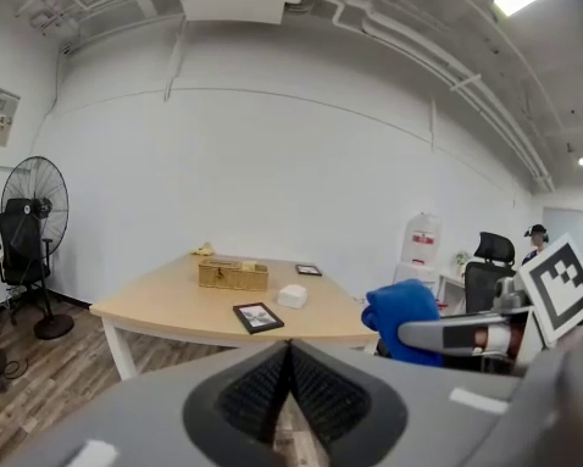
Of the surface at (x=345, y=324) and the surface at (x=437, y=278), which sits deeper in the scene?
surface at (x=437, y=278)

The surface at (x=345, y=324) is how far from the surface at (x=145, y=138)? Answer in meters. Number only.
1.97

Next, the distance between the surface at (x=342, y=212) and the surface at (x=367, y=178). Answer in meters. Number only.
0.40

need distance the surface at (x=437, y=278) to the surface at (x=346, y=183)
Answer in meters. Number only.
1.19

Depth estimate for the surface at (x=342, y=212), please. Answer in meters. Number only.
1.53

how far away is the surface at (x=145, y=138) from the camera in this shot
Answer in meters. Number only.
1.26

